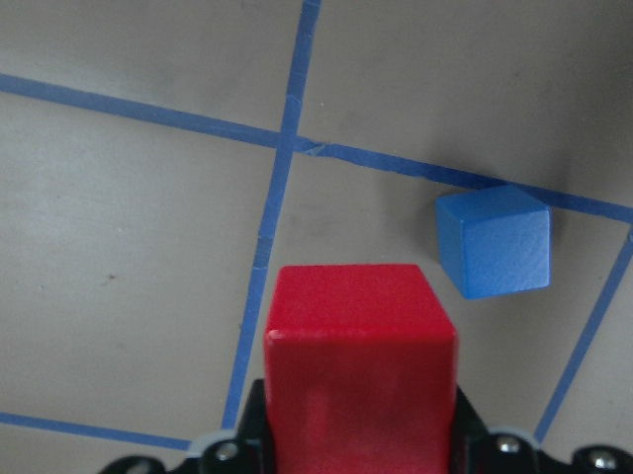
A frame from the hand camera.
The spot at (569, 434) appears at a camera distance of 36cm.
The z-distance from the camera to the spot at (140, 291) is 30cm.
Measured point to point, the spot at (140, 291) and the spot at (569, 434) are 34cm apart.
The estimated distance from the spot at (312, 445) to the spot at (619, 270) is 28cm.
